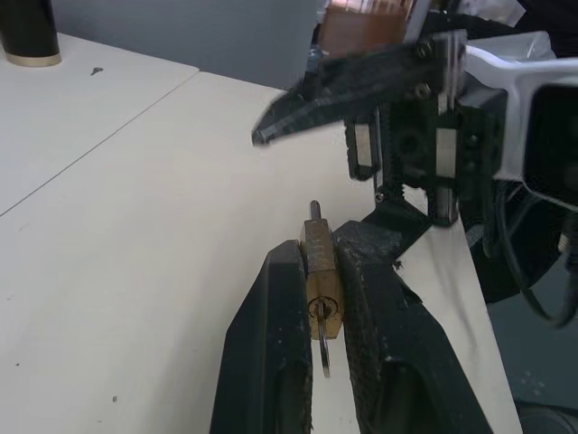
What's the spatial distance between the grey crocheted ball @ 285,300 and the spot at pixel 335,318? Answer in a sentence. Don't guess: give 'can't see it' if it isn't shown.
can't see it
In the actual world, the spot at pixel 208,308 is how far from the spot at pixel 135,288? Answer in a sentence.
The real-world distance between the spot at pixel 208,308 and the spot at pixel 135,288 is approximately 5.1 centimetres.
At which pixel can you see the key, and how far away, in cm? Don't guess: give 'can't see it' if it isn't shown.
323,313, 9.0 centimetres
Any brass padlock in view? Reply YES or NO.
YES
